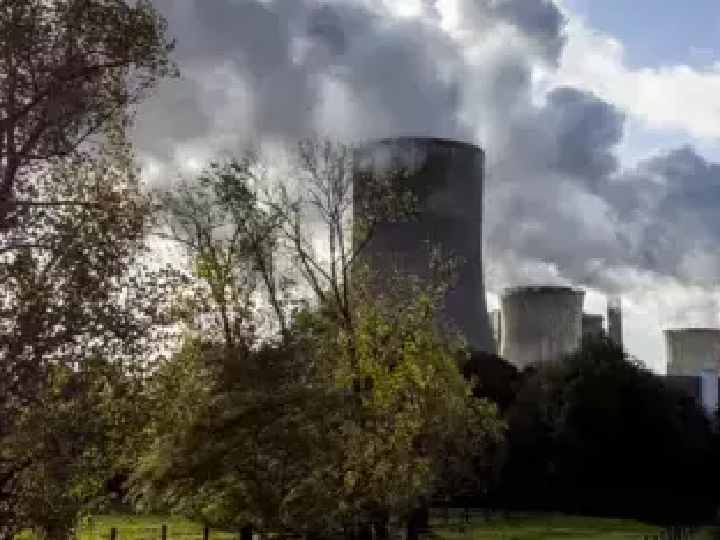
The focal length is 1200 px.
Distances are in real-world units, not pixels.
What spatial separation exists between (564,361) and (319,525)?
1497 inches

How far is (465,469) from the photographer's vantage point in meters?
40.2

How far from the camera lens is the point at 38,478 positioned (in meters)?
20.4

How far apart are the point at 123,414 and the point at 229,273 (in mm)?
12098

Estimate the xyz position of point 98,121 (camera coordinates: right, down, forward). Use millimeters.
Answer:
(-4932, -2809, 22779)

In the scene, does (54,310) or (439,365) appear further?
(439,365)

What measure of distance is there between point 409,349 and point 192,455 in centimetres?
999

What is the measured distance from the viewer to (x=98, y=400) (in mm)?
21106

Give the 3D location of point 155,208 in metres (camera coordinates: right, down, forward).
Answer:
(-3.88, -1.16, 22.96)

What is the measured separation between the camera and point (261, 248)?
115ft

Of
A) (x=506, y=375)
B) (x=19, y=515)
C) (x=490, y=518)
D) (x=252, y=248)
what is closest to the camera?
(x=19, y=515)

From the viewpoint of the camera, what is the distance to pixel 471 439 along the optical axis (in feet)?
134

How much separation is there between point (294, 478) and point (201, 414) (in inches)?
108

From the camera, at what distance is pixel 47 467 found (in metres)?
20.5

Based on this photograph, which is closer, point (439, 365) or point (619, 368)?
point (439, 365)

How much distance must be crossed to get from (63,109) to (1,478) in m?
6.68

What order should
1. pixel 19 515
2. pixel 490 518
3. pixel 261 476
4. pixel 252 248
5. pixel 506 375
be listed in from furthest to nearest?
pixel 506 375 > pixel 490 518 > pixel 252 248 > pixel 261 476 > pixel 19 515

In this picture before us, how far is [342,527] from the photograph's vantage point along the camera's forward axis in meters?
33.2

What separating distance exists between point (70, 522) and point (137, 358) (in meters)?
3.01

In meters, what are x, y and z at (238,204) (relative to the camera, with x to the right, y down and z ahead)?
(-3.54, -1.93, 35.32)

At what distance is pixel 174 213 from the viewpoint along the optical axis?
114 feet

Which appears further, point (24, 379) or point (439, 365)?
point (439, 365)

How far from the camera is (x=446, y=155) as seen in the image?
202 ft
